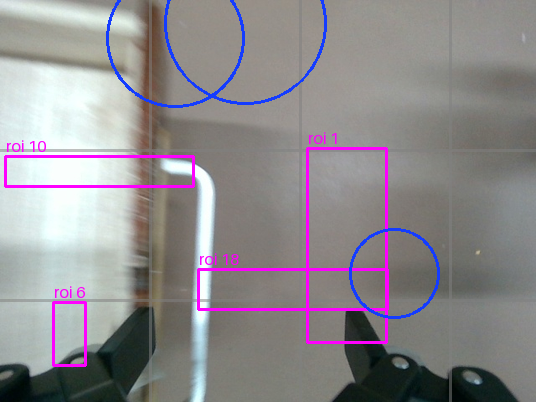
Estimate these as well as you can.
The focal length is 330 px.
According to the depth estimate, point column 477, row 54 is 40.4cm from the camera.
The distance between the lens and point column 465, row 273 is 38.9cm.
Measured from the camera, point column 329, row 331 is 36.3cm away.
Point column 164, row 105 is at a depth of 34.8cm.
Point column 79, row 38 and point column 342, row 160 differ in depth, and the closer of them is point column 79, row 38.
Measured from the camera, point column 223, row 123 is 35.6cm away.
